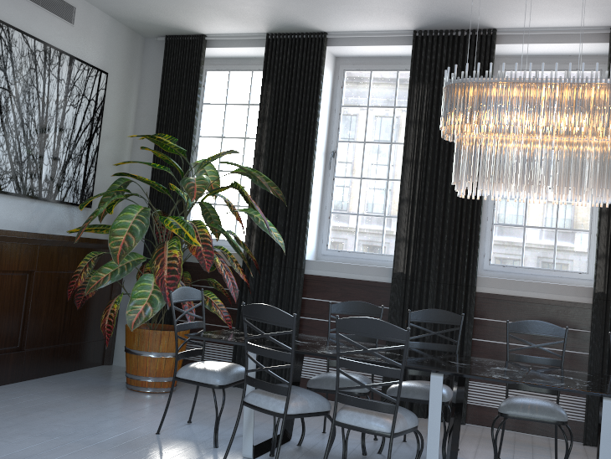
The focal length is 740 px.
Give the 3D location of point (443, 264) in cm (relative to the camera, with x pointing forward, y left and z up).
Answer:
(619, -116, -29)

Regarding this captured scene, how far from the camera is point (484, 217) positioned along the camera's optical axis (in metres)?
6.50

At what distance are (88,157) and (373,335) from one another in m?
4.00

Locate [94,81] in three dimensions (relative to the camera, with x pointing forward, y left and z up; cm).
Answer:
(680, 192, 135)

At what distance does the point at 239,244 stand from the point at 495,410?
8.51 ft

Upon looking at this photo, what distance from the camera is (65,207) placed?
6.64 meters

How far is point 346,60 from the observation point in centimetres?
712

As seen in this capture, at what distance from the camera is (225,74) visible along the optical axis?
7.66 meters

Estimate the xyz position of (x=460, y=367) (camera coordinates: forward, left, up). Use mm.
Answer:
(4187, -878, -777)

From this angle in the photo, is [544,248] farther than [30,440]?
Yes

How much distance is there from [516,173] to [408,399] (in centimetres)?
167

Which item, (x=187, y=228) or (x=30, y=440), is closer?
(x=30, y=440)

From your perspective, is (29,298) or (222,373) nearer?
(222,373)

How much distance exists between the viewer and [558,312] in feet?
19.3

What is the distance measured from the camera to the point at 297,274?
669cm

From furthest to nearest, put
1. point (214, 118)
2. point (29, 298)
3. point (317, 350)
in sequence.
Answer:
point (214, 118) → point (29, 298) → point (317, 350)

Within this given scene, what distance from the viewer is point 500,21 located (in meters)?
5.96

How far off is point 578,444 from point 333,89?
3.82 m

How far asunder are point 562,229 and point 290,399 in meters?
3.24

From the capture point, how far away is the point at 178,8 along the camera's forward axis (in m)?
6.56

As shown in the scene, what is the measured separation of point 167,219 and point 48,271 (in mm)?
1299

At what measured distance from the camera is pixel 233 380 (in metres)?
4.86

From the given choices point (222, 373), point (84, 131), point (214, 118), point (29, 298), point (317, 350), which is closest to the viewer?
point (317, 350)
